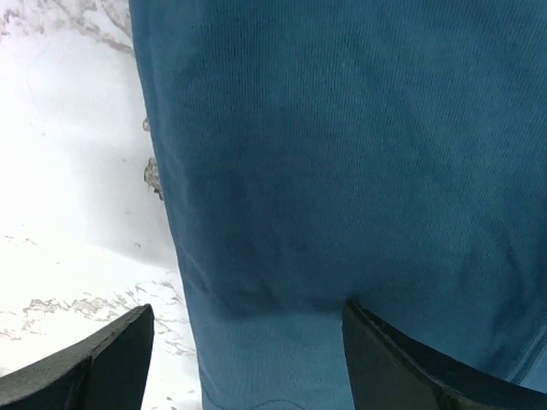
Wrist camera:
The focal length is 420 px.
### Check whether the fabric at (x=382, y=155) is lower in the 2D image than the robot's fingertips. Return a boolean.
False.

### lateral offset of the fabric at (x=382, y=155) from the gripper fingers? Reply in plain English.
In the left-right direction, the fabric at (x=382, y=155) is displaced from the claw by 4 centimeters right.

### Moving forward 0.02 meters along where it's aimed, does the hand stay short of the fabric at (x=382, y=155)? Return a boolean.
False

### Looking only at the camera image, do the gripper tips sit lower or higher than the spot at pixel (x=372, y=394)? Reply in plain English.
In the camera image, the gripper tips appear higher than the spot at pixel (x=372, y=394).

